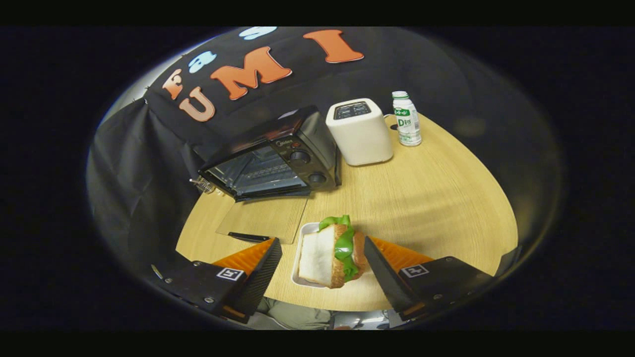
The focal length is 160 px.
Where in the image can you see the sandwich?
(332, 255)

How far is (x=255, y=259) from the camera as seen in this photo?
10.2 cm

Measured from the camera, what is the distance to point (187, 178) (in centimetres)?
91.4

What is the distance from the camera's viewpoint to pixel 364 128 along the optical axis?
317mm

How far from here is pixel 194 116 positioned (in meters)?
0.672

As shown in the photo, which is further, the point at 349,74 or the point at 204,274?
the point at 349,74

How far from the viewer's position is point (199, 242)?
1.551 ft

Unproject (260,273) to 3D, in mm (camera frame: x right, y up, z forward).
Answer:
(-41, -69, 89)

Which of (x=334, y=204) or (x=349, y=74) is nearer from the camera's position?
(x=334, y=204)

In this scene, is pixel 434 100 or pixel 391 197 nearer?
pixel 391 197

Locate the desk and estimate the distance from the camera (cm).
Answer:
(437, 198), 26.2 cm

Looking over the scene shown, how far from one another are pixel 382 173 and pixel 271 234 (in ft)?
1.037

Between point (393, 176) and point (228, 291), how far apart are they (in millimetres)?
369

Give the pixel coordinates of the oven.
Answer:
(270, 156)

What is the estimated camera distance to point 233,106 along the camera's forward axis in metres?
0.653

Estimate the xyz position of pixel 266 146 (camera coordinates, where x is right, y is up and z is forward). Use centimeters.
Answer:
(-10.1, 8.3, 28.2)

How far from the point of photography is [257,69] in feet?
1.575

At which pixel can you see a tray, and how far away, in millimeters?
(303, 231), 275 millimeters

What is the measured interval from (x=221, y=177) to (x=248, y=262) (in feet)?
1.415

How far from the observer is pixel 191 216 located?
0.649 m

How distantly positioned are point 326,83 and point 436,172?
0.568m
